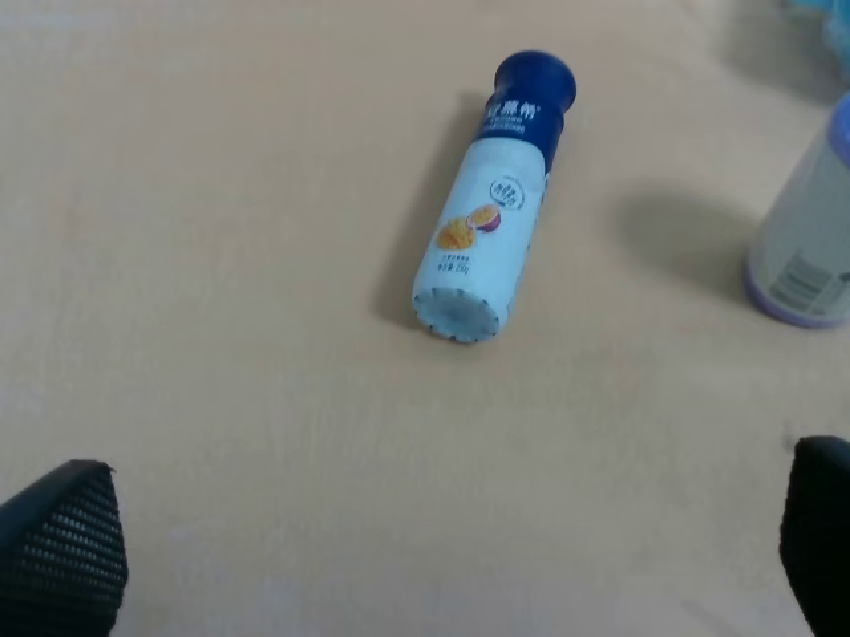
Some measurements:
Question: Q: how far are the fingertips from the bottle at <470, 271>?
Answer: 270 mm

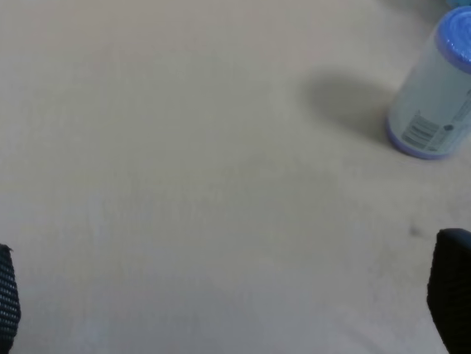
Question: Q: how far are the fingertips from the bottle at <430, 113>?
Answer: 320 mm

